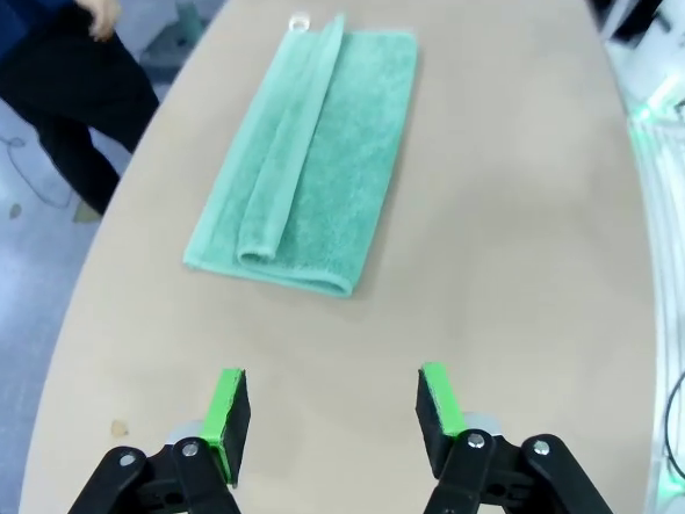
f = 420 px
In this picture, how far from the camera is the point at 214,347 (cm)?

Roughly 35.0 cm.

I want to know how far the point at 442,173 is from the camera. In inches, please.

Roughly 16.5 in.

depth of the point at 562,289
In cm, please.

Roughly 36.6 cm.

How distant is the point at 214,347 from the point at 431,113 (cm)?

Roughly 33.7 cm.

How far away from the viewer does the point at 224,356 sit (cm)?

Roughly 34.7 cm.

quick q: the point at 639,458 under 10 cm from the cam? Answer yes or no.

No.

